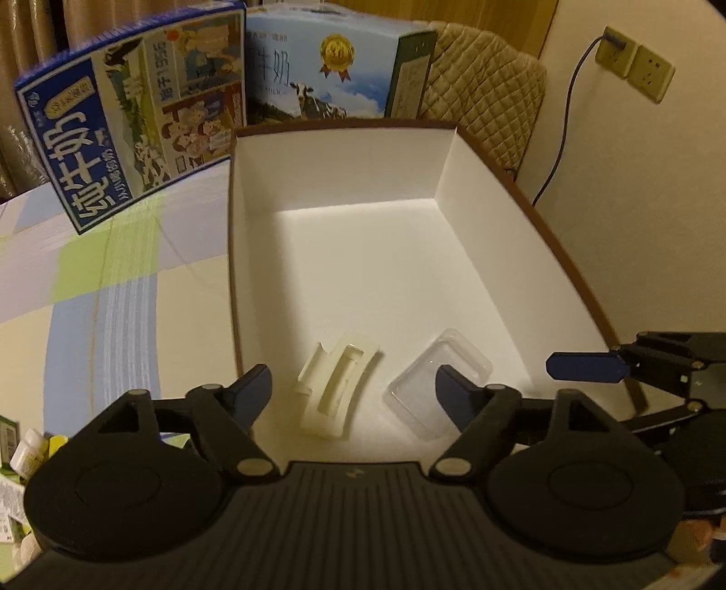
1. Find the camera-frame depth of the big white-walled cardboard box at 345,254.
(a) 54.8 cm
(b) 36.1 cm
b
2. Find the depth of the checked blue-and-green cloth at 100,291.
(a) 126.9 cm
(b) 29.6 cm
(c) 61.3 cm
b
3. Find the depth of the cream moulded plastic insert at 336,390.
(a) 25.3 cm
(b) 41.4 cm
a
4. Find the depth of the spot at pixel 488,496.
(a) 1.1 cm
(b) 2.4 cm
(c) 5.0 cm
c
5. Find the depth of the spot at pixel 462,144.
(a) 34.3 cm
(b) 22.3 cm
a
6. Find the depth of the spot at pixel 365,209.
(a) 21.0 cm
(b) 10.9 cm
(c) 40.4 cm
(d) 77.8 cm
c
